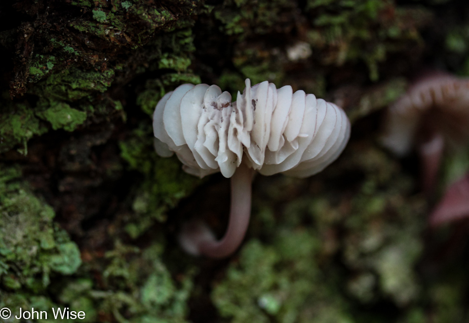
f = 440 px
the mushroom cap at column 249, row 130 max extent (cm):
1.9
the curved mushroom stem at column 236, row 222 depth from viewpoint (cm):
5.0
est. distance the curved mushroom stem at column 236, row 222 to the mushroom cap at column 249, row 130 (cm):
1.4
